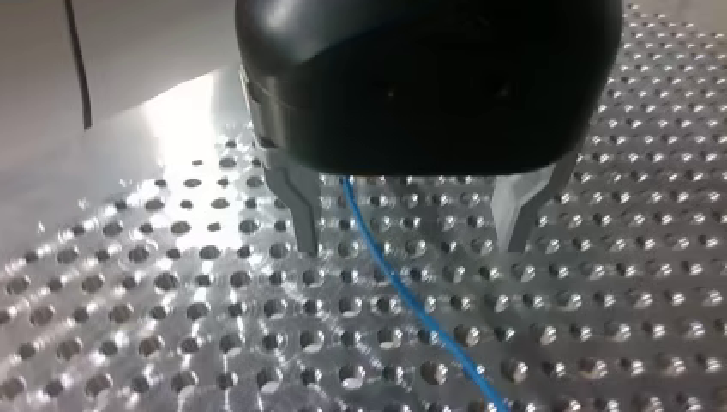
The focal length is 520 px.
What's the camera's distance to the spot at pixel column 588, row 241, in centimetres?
22.6
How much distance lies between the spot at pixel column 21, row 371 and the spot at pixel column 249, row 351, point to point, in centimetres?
7.8
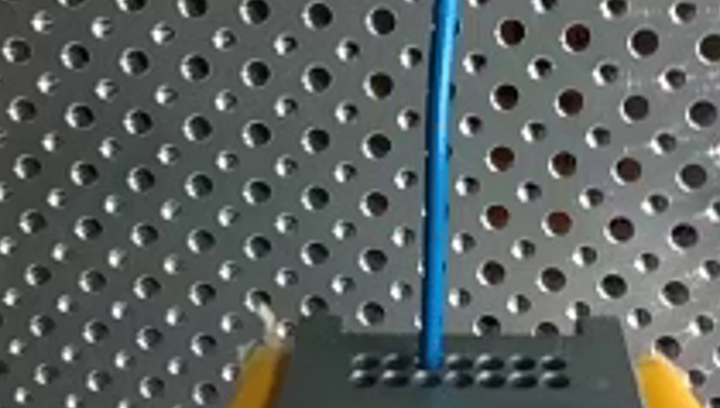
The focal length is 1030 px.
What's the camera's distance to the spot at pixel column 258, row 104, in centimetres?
33.7
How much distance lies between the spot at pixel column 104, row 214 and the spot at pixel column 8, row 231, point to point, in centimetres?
3.7
